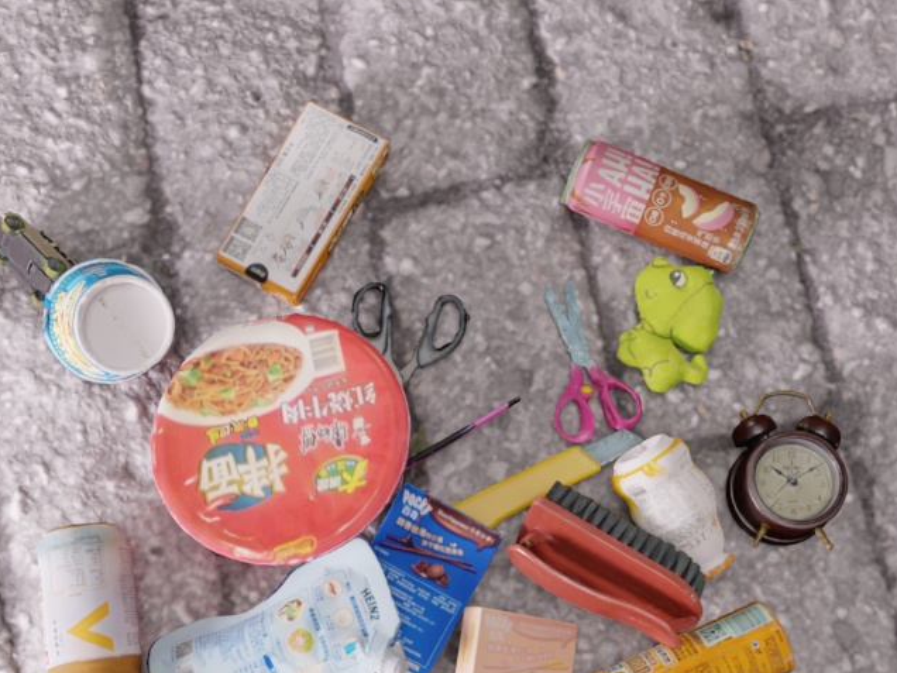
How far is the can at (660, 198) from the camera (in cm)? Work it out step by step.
Edges: (572, 169), (749, 242)
True span across the view ~ 15.0 cm
Span in pixels = sqrt((749 - 572)**2 + (242 - 169)**2) = 191 px
Focal length ~ 1290 px
Depth = focal length * true span / span in pixels = 1290 * 15.0 / 191 = 101.3 cm
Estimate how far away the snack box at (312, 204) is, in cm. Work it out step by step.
Edges: (355, 123), (258, 285)
True span across the view ~ 15.1 cm
Span in pixels = sqrt((355 - 258)**2 + (285 - 123)**2) = 189 px
Depth = focal length * true span / span in pixels = 1290 * 15.1 / 189 = 103.1 cm
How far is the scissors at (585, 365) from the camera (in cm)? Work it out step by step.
Edges: (570, 282), (581, 443)
True span across the view ~ 12.6 cm
Span in pixels = sqrt((581 - 570)**2 + (443 - 282)**2) = 161 px
Depth = focal length * true span / span in pixels = 1290 * 12.6 / 161 = 101.0 cm
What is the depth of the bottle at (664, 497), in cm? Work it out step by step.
Edges: (636, 445), (720, 573)
True span across the view ~ 11.4 cm
Span in pixels = sqrt((720 - 636)**2 + (573 - 445)**2) = 153 px
Depth = focal length * true span / span in pixels = 1290 * 11.4 / 153 = 96.1 cm
